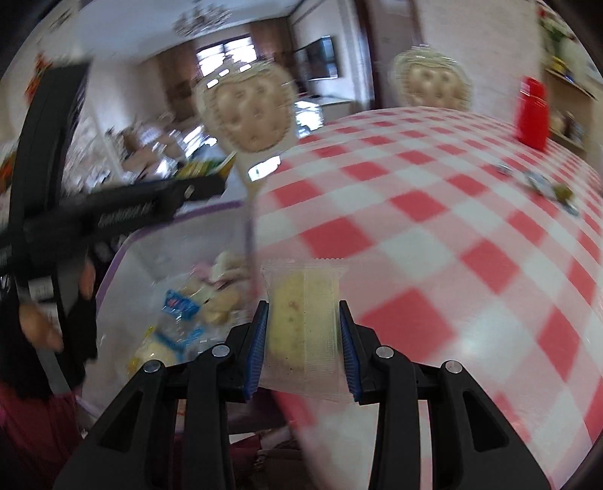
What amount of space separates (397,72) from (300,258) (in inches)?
51.69

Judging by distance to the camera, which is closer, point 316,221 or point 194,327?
point 316,221

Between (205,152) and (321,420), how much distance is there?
13.583 feet

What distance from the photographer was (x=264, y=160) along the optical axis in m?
1.05

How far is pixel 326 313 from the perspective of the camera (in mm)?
109

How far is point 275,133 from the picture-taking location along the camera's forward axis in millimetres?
1024

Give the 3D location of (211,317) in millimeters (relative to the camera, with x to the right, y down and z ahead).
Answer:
(-127, 93, 299)

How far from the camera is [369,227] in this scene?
228mm

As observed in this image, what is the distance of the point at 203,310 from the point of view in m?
0.31

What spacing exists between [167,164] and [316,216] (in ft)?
8.26

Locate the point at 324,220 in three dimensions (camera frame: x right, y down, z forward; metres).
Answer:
(0.023, -0.032, 0.248)

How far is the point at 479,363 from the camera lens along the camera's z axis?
0.11 metres

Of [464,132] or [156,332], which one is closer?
[156,332]

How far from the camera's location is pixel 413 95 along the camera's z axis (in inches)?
37.89

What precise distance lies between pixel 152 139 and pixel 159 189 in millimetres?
3904

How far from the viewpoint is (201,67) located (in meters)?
3.27

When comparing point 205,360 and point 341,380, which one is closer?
point 205,360
